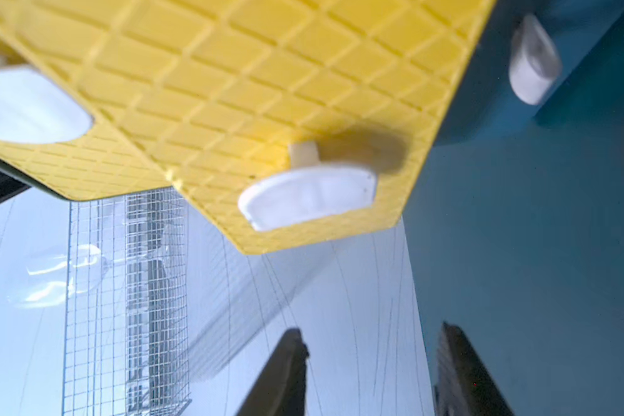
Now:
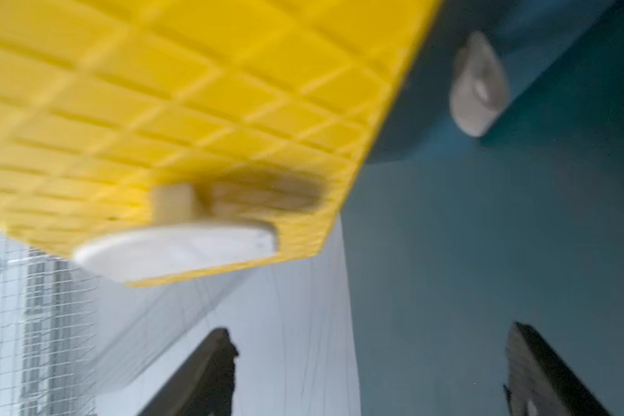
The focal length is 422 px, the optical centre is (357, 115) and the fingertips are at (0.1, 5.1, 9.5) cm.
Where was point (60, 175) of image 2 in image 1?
[234, 133]
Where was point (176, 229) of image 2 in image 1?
[314, 170]
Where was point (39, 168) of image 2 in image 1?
[224, 126]
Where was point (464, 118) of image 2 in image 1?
[521, 91]
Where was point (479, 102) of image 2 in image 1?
[535, 73]
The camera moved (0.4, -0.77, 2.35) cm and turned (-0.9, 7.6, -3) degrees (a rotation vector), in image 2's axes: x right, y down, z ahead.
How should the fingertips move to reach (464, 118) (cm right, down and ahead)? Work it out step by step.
Match in image 1: (521, 91)
Lens distortion: small, but non-square pixels can throw off triangulation
Depth by eye ≈ 11.0 cm
Right of the camera = (x - centre x) * depth / focal length = (464 - 357) * 11.0 / 422 = 2.8 cm
Down from the camera = (y - centre y) * depth / focal length = (118 - 115) * 11.0 / 422 = 0.1 cm
From the fingertips = (right, down, depth) - fingertips = (2.8, 0.1, 11.0) - (0.1, 5.1, 9.5) = (2.7, -5.0, 1.5) cm
Between the fingers? no
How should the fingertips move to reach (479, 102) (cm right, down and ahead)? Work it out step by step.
Match in image 1: (535, 73)
Lens distortion: small, but non-square pixels can throw off triangulation
Depth by eye ≈ 10.6 cm
Right of the camera = (x - centre x) * depth / focal length = (479 - 357) * 10.6 / 422 = 3.1 cm
Down from the camera = (y - centre y) * depth / focal length = (102 - 115) * 10.6 / 422 = -0.3 cm
From the fingertips = (right, down, depth) - fingertips = (3.1, -0.3, 10.6) - (0.1, 5.1, 9.5) = (3.0, -5.4, 1.1) cm
Between the fingers? no
